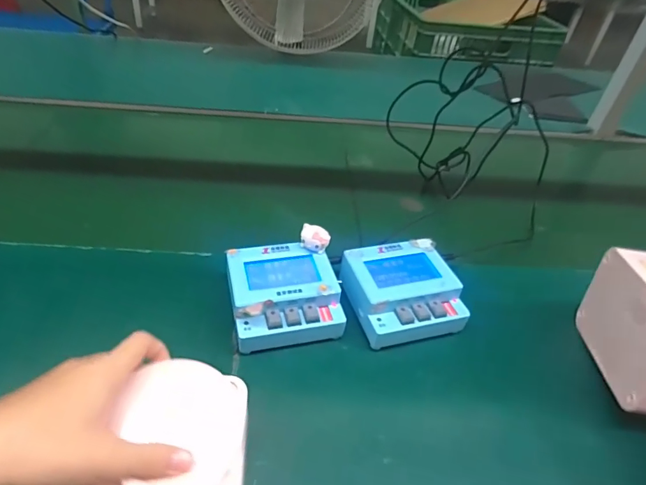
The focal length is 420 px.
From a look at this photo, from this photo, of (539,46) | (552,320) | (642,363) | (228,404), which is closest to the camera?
(228,404)

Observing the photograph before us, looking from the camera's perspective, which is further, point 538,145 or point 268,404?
point 538,145

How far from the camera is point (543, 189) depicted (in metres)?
0.979

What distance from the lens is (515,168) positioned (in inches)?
24.15

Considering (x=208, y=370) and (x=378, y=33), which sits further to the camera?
(x=378, y=33)

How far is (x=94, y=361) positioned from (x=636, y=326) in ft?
1.390

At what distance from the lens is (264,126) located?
964 mm

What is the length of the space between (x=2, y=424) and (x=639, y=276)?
47.5cm

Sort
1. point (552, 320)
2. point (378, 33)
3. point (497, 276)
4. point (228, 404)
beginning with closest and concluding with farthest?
point (228, 404), point (552, 320), point (497, 276), point (378, 33)

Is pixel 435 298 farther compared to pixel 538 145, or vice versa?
pixel 538 145

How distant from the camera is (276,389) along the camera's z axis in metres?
0.372

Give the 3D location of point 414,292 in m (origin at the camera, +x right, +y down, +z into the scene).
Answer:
(0.087, 0.048, 0.409)

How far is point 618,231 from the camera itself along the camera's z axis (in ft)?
2.666

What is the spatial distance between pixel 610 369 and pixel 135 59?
1.204 metres

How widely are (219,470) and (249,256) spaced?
20.3 centimetres

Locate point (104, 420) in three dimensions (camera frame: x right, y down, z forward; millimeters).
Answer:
(-140, 114, 263)

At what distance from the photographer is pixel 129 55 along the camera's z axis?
1.100m

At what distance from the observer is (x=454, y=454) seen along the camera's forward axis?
34.5cm

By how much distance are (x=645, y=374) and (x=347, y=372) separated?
239 millimetres

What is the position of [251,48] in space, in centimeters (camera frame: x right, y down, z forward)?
(-19.7, -52.9, 114.2)

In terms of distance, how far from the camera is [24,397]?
0.242m

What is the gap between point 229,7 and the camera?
3.435 ft

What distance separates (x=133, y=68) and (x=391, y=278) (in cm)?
103.9
